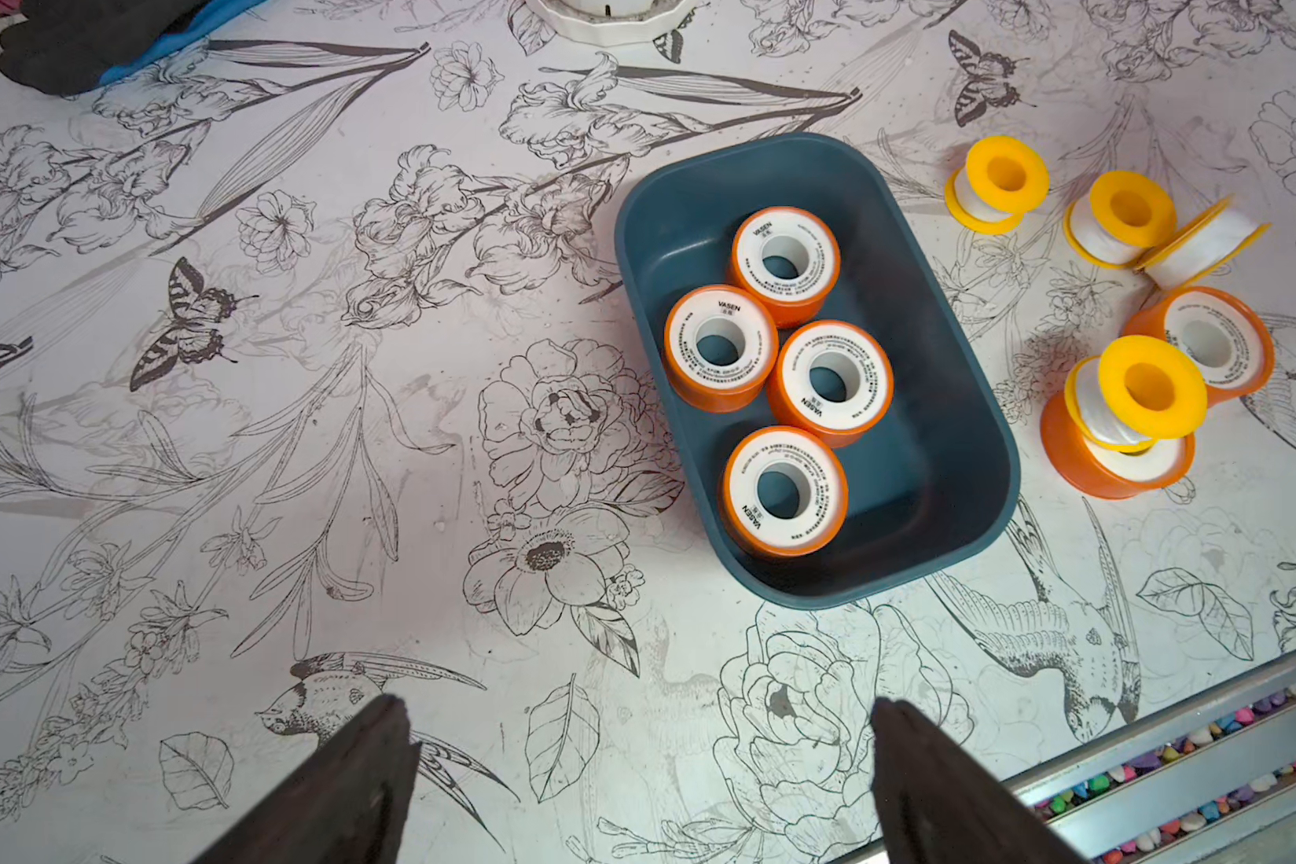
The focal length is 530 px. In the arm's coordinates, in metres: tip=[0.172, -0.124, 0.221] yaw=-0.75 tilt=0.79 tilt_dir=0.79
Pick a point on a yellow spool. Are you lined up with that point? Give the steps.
Yellow spool: at (1003, 187)
Where the gripper would land if lowered straight down: (635, 652)
Gap right in the image ≈ 0.261 m
Gap up in the image ≈ 0.289 m
Image right, in the arm's axes = (cos(yaw), sin(yaw)) = (cos(-0.75), sin(-0.75)) = (0.732, -0.682)
Image up, in the arm's axes = (-sin(yaw), cos(yaw)) = (0.682, 0.732)
Move = gap right · image right + gap up · image up = 0.261 · (0.732, -0.682) + 0.289 · (0.682, 0.732) = (0.388, 0.034) m
New position = tip + move = (0.172, -0.124) + (0.388, 0.034) = (0.560, -0.090) m
Length of the move = √(0.388² + 0.034²) = 0.389 m
Lined up (within 0.02 m)? 0.389 ≥ 0.02, so no
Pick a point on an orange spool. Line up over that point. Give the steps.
Orange spool: at (1081, 462)
Where the gripper would land if lowered straight down: (635, 652)
Gap right in the image ≈ 0.265 m
Gap up in the image ≈ 0.097 m
Image right, in the arm's axes = (cos(yaw), sin(yaw)) = (cos(-0.75), sin(-0.75)) = (0.732, -0.682)
Image up, in the arm's axes = (-sin(yaw), cos(yaw)) = (0.682, 0.732)
Move = gap right · image right + gap up · image up = 0.265 · (0.732, -0.682) + 0.097 · (0.682, 0.732) = (0.260, -0.110) m
New position = tip + move = (0.172, -0.124) + (0.260, -0.110) = (0.432, -0.234) m
Length of the move = √(0.260² + (-0.110)²) = 0.282 m
Lined up before moving (within 0.02 m)? 0.282 ≥ 0.02, so no
